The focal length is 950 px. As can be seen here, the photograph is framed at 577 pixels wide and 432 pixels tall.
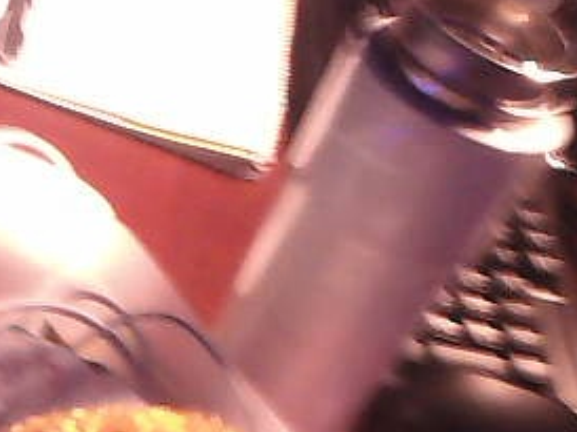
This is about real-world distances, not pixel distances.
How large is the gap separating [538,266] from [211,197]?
6.82 inches

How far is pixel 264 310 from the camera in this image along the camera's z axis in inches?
12.58

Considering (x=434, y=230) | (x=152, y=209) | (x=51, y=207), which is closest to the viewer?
(x=434, y=230)

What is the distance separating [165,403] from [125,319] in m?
0.034

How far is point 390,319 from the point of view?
31.3 cm

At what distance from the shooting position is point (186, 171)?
51.9 cm

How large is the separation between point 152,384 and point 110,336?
0.023 meters

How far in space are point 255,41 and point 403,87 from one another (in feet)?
1.237

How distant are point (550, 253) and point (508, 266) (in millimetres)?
34

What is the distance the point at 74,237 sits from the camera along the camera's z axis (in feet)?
1.066

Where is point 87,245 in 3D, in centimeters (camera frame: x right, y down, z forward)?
(-6.9, 1.0, 32.5)

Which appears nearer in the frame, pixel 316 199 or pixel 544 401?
pixel 316 199

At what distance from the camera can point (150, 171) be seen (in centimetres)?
50.6

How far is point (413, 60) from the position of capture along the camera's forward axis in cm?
27.1

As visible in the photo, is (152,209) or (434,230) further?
(152,209)

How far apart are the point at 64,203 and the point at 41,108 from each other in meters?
0.197

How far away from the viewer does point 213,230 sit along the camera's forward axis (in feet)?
1.607

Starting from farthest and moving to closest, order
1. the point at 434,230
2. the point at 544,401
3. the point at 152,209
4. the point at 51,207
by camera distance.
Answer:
1. the point at 152,209
2. the point at 544,401
3. the point at 51,207
4. the point at 434,230

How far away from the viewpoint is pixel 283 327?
0.316m

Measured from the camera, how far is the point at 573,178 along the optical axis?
63.1 centimetres

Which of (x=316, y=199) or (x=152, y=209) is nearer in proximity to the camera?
(x=316, y=199)

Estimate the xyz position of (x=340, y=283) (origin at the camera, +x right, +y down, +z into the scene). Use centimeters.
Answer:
(1.6, 2.1, 30.2)

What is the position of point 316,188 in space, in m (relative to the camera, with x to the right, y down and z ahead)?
(0.009, -0.008, 0.297)
